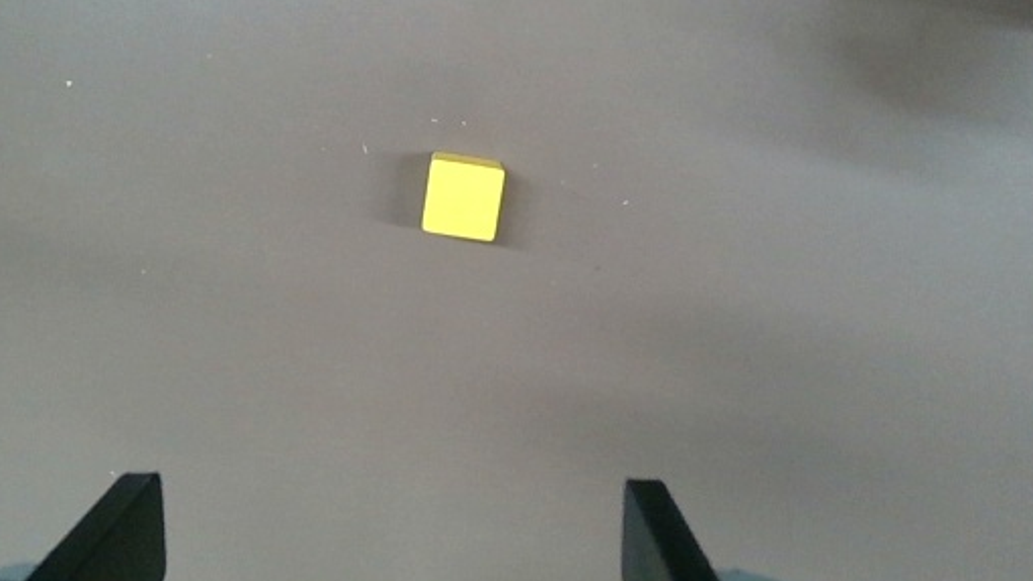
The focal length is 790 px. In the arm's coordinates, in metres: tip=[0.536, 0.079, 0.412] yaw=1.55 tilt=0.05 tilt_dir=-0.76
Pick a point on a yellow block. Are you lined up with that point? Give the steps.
Yellow block: pixel (462, 191)
Where the gripper would land: (450, 219)
Error right in the image ≈ 0.009 m
Error up in the image ≈ 0.018 m
Image right, in the arm's axes = (cos(yaw), sin(yaw)) = (cos(1.55), sin(1.55)) = (0.021, 1.000)
Image up, in the arm's axes = (-sin(yaw), cos(yaw)) = (-1.000, 0.021)
Move = error right × image right + error up × image up = 0.009 × (0.021, 1.000) + 0.018 × (-1.000, 0.021) = (-0.018, 0.009) m
New position = tip + move = (0.536, 0.079) + (-0.018, 0.009) = (0.518, 0.088) m
Length of the move = √((-0.018)² + 0.009²) = 0.02012 m
Lined up (within 0.02 m)? 0.02012 ≥ 0.02, so no
